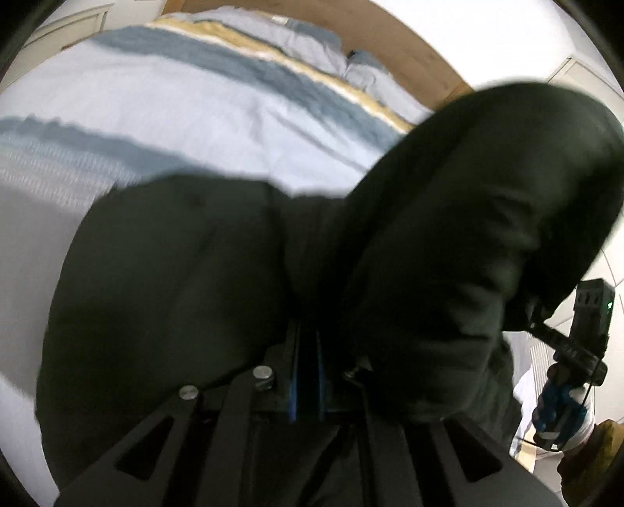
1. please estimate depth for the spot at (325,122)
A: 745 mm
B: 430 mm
B
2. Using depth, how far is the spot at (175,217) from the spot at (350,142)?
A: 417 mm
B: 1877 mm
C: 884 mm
A
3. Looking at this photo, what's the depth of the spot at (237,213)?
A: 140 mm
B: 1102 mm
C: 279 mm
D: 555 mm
A
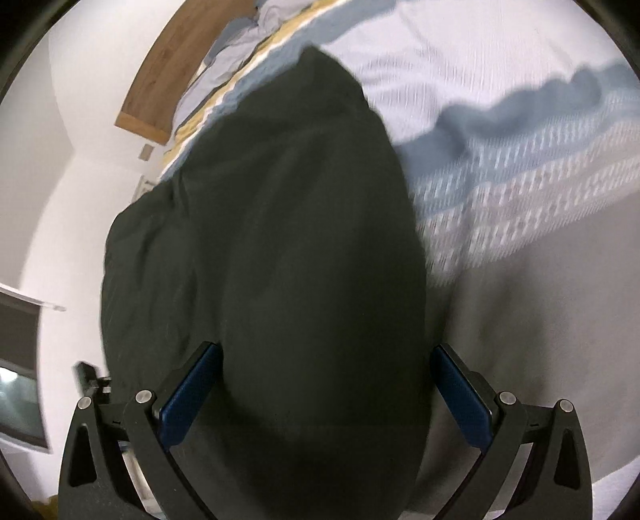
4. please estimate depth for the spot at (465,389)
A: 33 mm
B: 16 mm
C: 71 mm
C
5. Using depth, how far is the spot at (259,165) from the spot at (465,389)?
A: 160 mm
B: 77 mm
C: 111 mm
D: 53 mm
A
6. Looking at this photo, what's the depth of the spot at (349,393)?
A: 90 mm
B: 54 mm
A
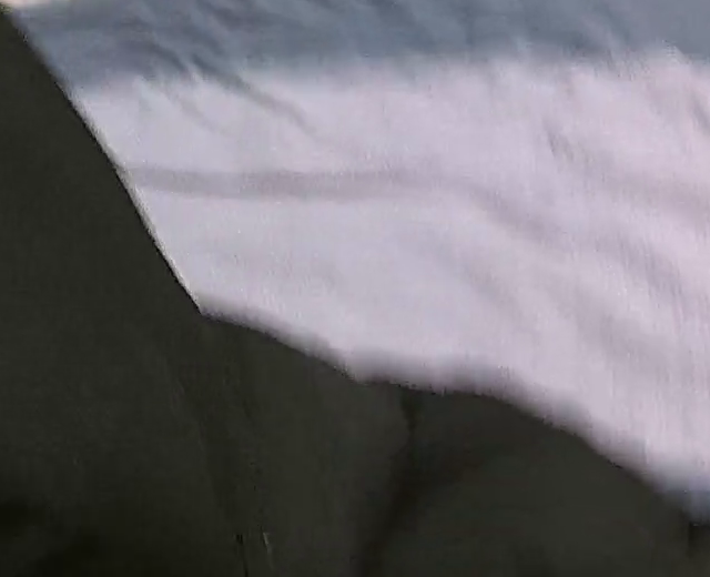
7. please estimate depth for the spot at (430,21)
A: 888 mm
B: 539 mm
B
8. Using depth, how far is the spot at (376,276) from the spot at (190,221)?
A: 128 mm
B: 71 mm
A
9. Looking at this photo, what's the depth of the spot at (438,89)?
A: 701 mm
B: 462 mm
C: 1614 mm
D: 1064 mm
B
